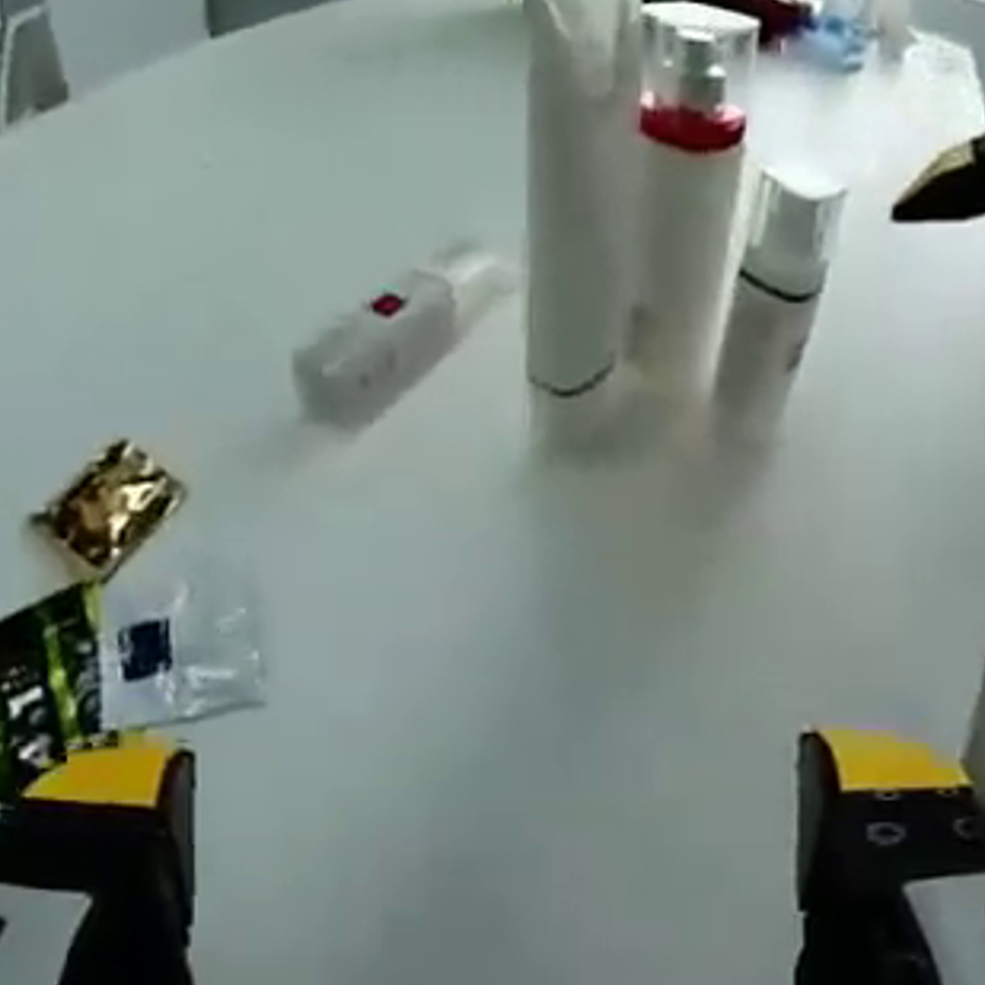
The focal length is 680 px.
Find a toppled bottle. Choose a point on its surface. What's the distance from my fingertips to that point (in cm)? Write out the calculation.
Where the fingertips would meet: at (474, 695), depth ≈ 12.4 cm
Toppled bottle: at (390, 336), depth ≈ 29.7 cm
Ahead = object depth − fingertip depth = 29.7 − 12.4 = 17.3 cm
Right of the fingertips ≈ -4.1 cm
Down from the fingertips ≈ -9.5 cm
Total distance = √(ahead² + right² + down²) = √(17.3² + (-4.1)² + (-9.5)²) = 20.2 cm
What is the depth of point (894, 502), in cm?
25.3
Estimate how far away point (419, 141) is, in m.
0.519
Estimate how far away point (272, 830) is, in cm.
17.5
